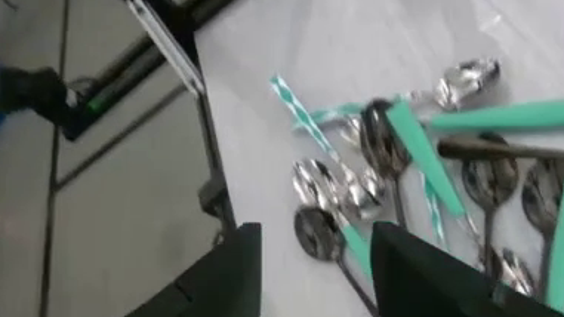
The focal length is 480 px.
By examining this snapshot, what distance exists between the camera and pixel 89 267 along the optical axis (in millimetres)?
2040

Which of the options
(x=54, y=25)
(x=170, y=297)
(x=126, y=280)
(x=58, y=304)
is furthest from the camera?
(x=54, y=25)

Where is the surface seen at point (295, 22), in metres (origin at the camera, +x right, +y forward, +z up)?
(0.015, 0.573, 0.162)

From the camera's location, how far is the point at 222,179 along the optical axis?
0.535m

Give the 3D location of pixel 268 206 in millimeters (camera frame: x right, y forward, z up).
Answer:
(-14, 480, -48)

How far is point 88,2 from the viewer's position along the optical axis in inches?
127.55

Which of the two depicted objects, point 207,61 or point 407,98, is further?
point 207,61

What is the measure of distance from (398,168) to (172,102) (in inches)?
73.96

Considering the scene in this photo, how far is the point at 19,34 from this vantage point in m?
3.860

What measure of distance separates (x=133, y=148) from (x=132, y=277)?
0.636 metres

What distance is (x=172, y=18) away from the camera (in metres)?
0.665

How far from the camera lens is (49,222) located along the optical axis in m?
2.411

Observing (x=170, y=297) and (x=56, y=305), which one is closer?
(x=170, y=297)

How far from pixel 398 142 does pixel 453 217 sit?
7.7 centimetres

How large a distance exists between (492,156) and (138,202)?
1839 mm

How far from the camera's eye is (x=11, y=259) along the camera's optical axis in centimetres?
250.5

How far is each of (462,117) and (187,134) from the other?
67.31 inches

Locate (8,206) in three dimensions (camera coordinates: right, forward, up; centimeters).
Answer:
(-162.4, 277.5, -28.5)

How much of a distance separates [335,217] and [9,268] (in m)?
2.589

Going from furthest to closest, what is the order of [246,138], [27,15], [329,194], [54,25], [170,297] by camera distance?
[27,15] → [54,25] → [246,138] → [329,194] → [170,297]

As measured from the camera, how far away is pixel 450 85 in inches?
16.23

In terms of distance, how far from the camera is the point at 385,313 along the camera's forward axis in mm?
96

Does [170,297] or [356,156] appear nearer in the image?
[170,297]
